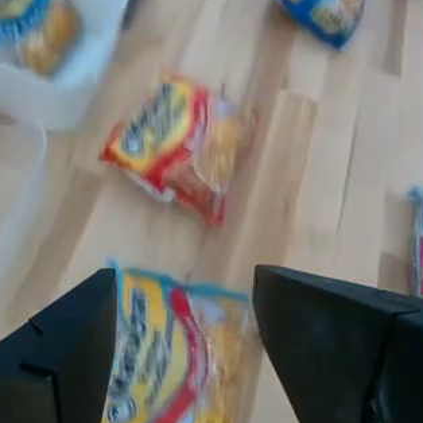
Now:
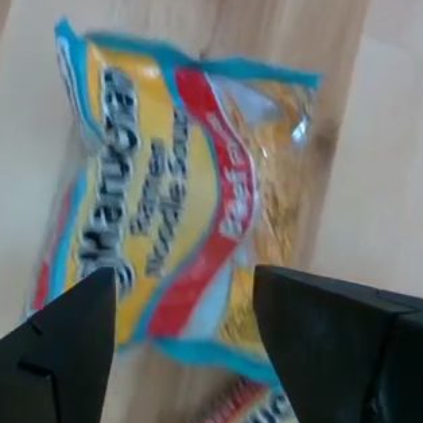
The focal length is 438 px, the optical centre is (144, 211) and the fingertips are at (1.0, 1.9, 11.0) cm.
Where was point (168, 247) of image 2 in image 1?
[157, 392]
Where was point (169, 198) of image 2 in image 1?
[160, 363]
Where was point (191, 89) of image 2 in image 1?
[178, 302]
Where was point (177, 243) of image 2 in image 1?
[163, 390]
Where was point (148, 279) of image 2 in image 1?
[145, 412]
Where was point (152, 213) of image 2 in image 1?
[151, 371]
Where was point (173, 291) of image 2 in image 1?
[157, 422]
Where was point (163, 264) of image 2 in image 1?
[154, 403]
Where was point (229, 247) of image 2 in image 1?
[193, 397]
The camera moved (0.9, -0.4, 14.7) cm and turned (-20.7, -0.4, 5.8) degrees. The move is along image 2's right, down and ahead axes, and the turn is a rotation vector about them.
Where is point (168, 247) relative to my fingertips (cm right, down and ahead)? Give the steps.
Match in image 1: (157, 392)
Lens distortion: small, but the point shifts too little to triangulate reliably
Depth by eye ≈ 16.4 cm
Right of the camera = (x - centre x) * depth / focal length = (168 - 144) * 16.4 / 438 = 0.9 cm
Down from the camera = (y - centre y) * depth / focal length = (247 - 211) * 16.4 / 438 = 1.3 cm
From the fingertips = (right, down, depth) - fingertips = (0.9, 1.3, 16.4) - (1.0, 1.9, 11.0) = (-0.1, -0.6, 5.4) cm
Between the fingers? no
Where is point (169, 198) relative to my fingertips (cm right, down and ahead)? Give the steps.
Match in image 1: (160, 363)
Lens distortion: small
With the camera's turn undone = (160, 363) rotated by (20.7, 0.4, -5.8) degrees = (169, 197)
Shift in y = 197 - 198 = -1 px, too small to triangulate
Depth by eye ≈ 16.2 cm
Right of the camera = (x - centre x) * depth / focal length = (169 - 144) * 16.2 / 438 = 0.9 cm
Down from the camera = (y - centre y) * depth / focal length = (198 - 211) * 16.2 / 438 = -0.5 cm
From the fingertips = (right, down, depth) - fingertips = (0.9, -0.5, 16.2) - (1.0, 1.9, 11.0) = (-0.1, -2.4, 5.2) cm
Between the fingers? no
